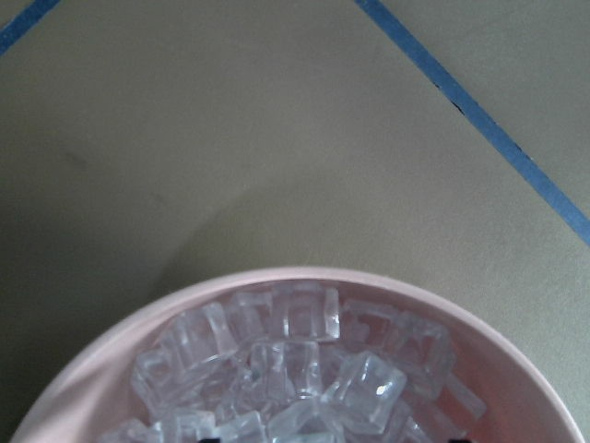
Would the point at [385, 54] be more than 10 cm from the camera in this shot? Reply YES or NO.

YES.

depth from camera for the point at [22, 370]
Give it in centimeters.

Approx. 22.3 cm.

Report the depth value at the point at [155, 391]. Give it in centimeters.

Approx. 17.1 cm.

Checking: how far is the point at [477, 330] from the point at [385, 54] in centimeters?

Approx. 15.9 cm.

Depth of the point at [477, 330] from the viewer in centimeters?

Approx. 13.4 cm.

distance the point at [206, 16] and the point at [22, 370]
Give it in centimeters.

Approx. 21.1 cm.

Checking: how far is the point at [206, 16] from my camera right now in centimeters?

Approx. 22.8 cm.

Please report the distance between the lens and the point at [251, 47]. Give it in centimeters.

Approx. 22.9 cm.

